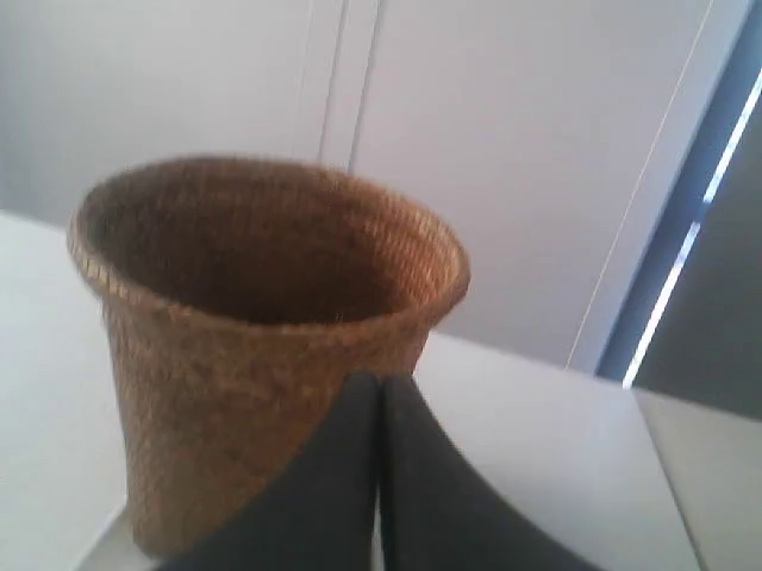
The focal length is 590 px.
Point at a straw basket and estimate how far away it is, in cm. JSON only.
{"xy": [253, 280], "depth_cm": 53.6}
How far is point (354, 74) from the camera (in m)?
1.028
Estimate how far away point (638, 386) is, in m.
1.047
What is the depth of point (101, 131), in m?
1.188
